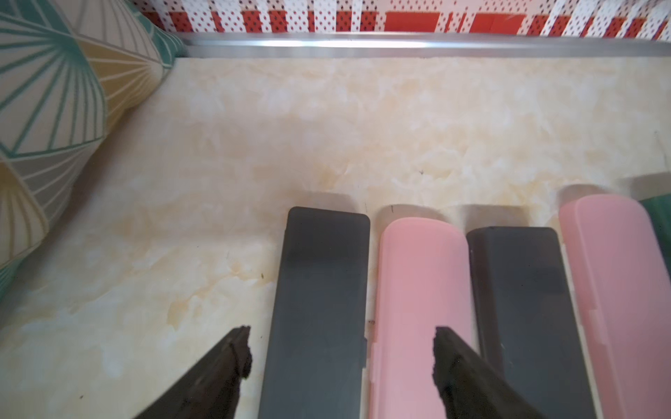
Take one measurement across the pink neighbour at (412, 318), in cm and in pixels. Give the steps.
Actual size: about 8.0 cm
Endpoints: (375, 317), (474, 321)
Apparent size = sqrt((474 - 375)^2 + (321 - 317)^2) = 99 px
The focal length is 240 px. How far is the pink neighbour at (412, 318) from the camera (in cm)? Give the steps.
Depth = focal length * actual size / apparent size = 240 * 8.0 / 99 = 19.4 cm
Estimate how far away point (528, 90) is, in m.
0.264
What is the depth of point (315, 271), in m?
0.181
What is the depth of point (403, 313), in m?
0.185
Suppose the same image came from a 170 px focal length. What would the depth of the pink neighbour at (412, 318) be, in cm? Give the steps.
Depth = focal length * actual size / apparent size = 170 * 8.0 / 99 = 13.7 cm
